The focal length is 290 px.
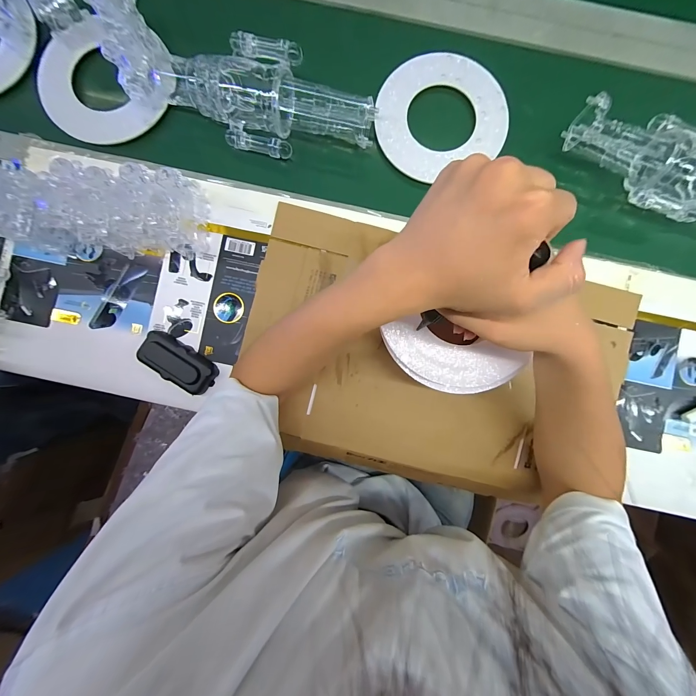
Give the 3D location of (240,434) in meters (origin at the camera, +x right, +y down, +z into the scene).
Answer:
(-0.101, 0.081, 0.276)

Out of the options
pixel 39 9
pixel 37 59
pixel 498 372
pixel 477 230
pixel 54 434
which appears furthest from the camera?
pixel 54 434

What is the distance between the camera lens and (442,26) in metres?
0.45

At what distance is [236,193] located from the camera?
421 mm

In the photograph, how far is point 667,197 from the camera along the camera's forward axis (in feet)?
1.32

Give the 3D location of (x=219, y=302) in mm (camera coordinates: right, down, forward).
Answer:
(-186, -66, 425)

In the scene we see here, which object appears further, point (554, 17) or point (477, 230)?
point (554, 17)

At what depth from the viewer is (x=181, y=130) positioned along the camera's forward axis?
44.6cm

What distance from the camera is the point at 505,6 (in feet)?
1.44

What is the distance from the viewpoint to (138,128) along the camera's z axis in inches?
16.53

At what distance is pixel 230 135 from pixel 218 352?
0.31m

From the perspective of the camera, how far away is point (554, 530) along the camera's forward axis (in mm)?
311

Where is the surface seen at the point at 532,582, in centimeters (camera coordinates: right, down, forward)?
(18.9, 23.9, 29.9)

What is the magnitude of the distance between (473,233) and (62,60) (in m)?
0.65

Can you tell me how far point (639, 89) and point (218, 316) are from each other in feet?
2.46

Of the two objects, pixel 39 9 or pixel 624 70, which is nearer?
pixel 39 9

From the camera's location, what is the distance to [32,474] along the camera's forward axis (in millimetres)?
613

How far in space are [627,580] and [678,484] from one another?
0.904ft

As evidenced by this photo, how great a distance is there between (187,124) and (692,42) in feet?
2.52

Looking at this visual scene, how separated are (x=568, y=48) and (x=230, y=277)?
0.62 m

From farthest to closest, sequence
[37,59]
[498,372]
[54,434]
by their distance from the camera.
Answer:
1. [54,434]
2. [37,59]
3. [498,372]

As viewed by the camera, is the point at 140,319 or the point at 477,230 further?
the point at 140,319

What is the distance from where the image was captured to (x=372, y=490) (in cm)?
51.1
